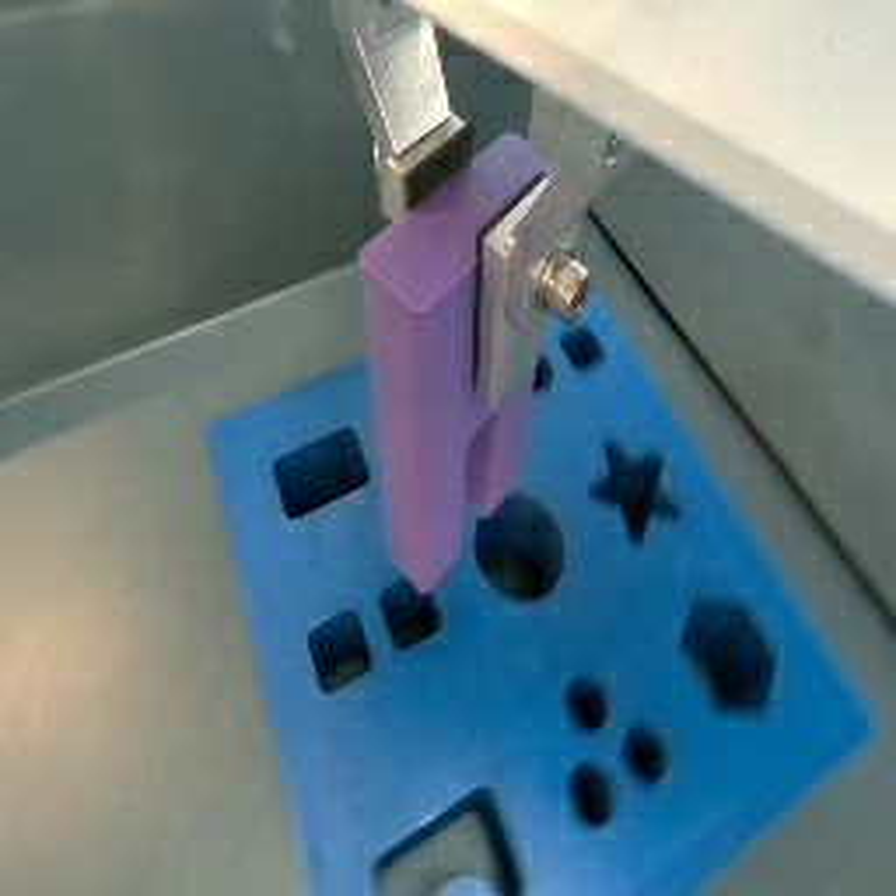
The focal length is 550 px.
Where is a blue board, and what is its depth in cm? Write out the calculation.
Location: (610, 677)
Endpoints: (264, 695), (769, 563)
Apparent span = √((769 − 264)² + (695 − 563)²) = 522 px
Real span ≈ 23.3 cm
Distance = focal length × real span / apparent span = 550 × 23.3 / 522 = 24.5 cm
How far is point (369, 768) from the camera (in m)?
0.21
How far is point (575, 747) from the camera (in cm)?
21.8
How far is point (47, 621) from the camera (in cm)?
27.6
